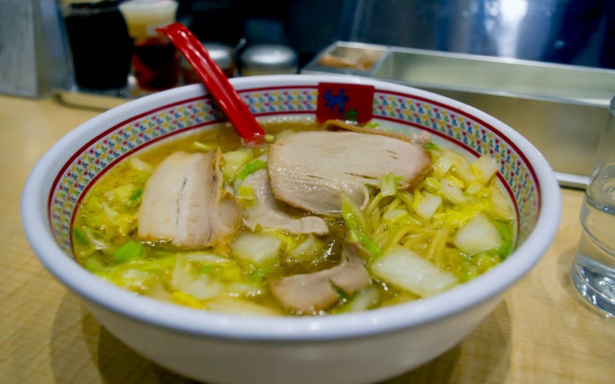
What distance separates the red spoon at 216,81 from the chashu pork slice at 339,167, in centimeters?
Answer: 7.6
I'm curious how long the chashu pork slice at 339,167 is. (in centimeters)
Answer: 6.2
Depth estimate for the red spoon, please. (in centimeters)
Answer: 29.8
